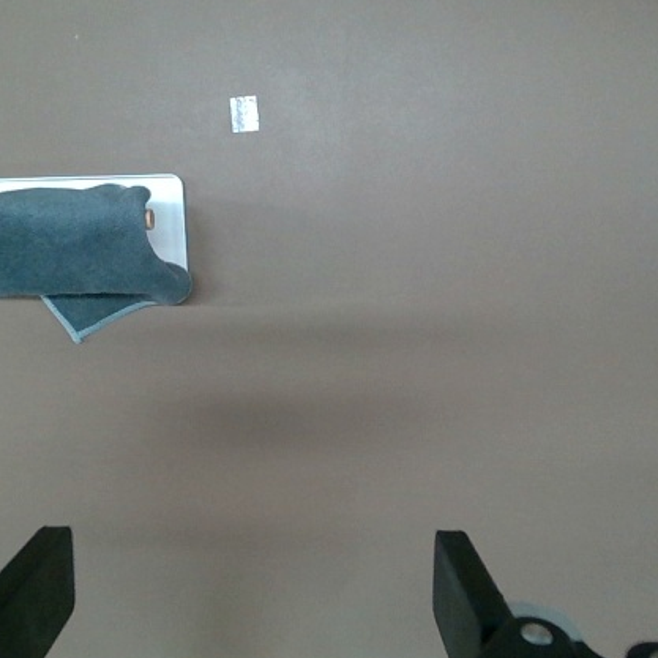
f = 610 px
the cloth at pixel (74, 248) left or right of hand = left
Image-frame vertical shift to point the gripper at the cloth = up
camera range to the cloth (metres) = 0.44
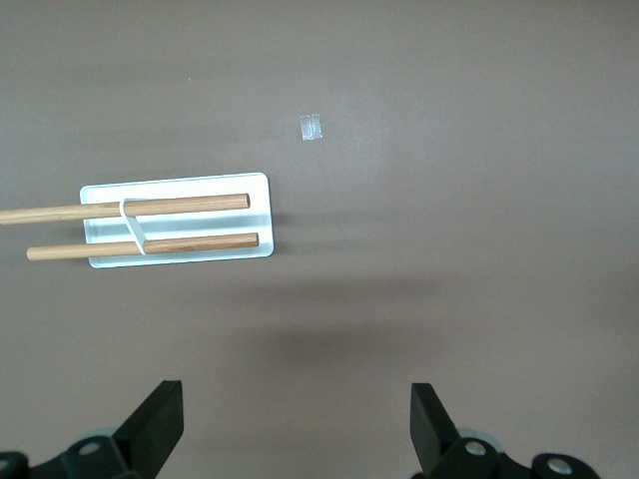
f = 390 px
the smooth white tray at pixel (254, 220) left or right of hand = left
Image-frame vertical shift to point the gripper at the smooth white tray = up
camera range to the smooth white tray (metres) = 0.49
